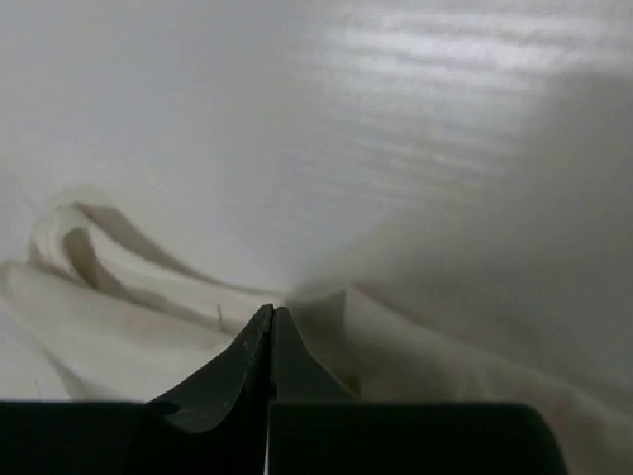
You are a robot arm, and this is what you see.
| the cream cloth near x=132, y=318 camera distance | 191 mm |
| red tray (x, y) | not in the image |
